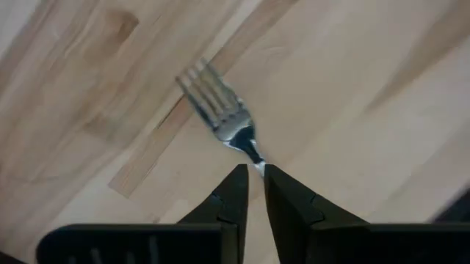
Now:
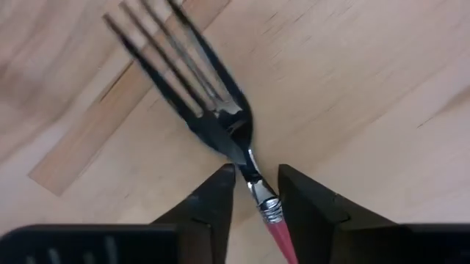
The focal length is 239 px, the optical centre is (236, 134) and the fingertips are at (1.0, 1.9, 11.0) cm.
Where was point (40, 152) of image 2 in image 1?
[116, 168]
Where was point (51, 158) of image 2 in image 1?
[123, 171]
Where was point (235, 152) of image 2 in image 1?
[243, 144]
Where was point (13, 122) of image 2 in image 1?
[100, 151]
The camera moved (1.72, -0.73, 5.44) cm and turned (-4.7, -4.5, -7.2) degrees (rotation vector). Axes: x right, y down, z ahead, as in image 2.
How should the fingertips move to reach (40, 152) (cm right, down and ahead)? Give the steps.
Same point in image 1: (116, 168)
Lens distortion: small
Without the rotation = (116, 168) rotated by (4.7, 4.5, 7.2) degrees = (137, 134)
Shift in x = 137 - 40 = 97 px
Pixels from centre = 137 - 236 = -99 px
Depth = (focal length × move right - pixels from centre × move ahead) / shift = (239 × 1.72 - (-99) × 5.44) / 97 = (411.08 - (-538.56)) / 97 = 949.64 / 97 = 9.8 cm
Right of the camera = (x - centre x) × depth / focal length = (40 - 236) × 9.8 / 239 = -8.0 cm
Down from the camera = (y - centre y) × depth / focal length = (152 - 134) × 9.8 / 239 = 0.7 cm
From the fingertips = (right, down, depth) - fingertips = (-8.0, 0.7, 9.8) - (1.0, 1.9, 11.0) = (-9.0, -1.2, -1.2) cm
Between the fingers? no
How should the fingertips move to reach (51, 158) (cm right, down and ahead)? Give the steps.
Same point in image 1: (123, 171)
Lens distortion: small
Without the rotation = (123, 171) rotated by (4.7, 4.5, 7.2) degrees = (143, 138)
Shift in x = 143 - 51 = 92 px
Pixels from centre = 143 - 236 = -93 px
Depth = (focal length × move right - pixels from centre × move ahead) / shift = (239 × 1.72 - (-93) × 5.44) / 92 = (411.08 - (-505.92)) / 92 = 917 / 92 = 10.0 cm
Right of the camera ≈ -7.9 cm
Down from the camera ≈ 1.0 cm
From the fingertips = (right, down, depth) - fingertips = (-7.9, 1.0, 10.0) - (1.0, 1.9, 11.0) = (-8.9, -0.9, -1.0) cm
Between the fingers? no
